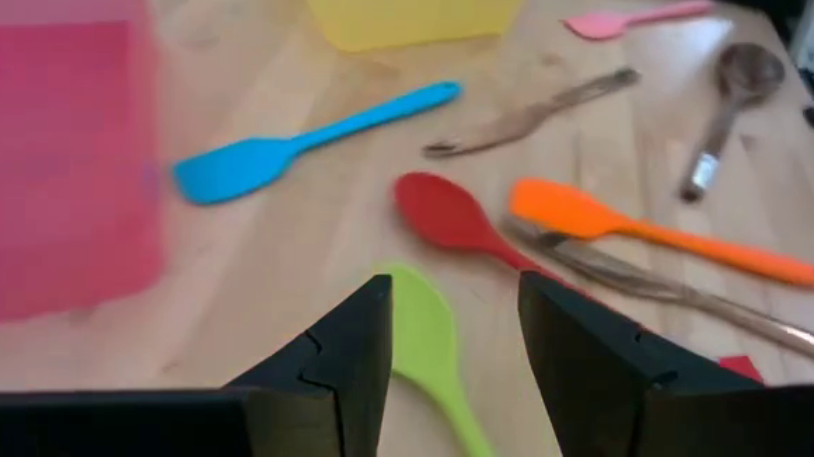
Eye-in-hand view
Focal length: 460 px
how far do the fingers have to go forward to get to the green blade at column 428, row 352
8.4 cm
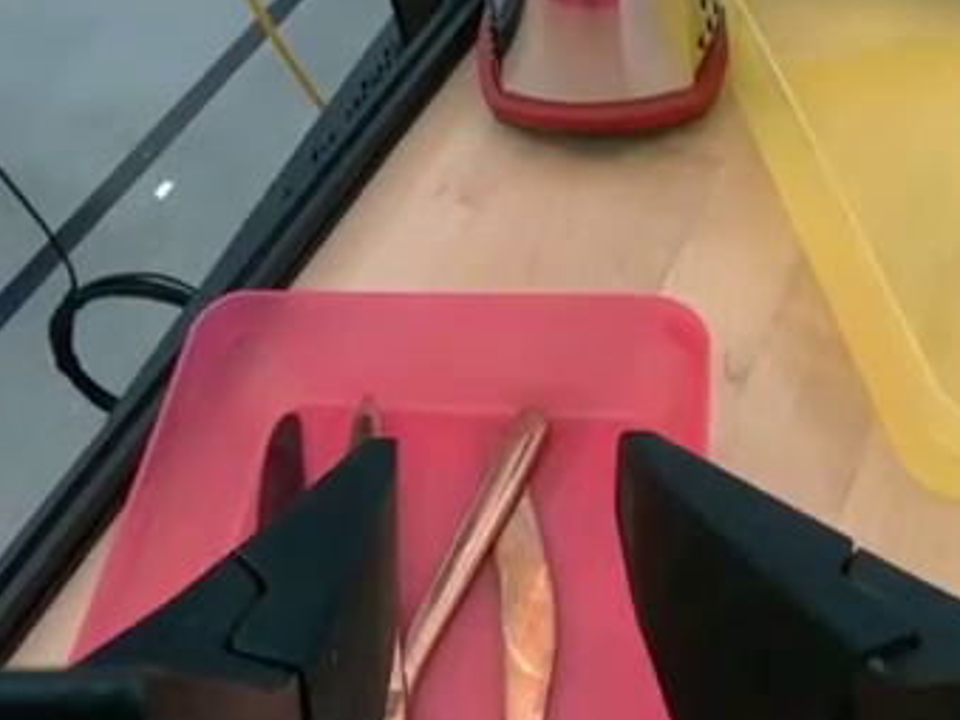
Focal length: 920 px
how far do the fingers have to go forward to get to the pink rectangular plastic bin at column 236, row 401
24.3 cm
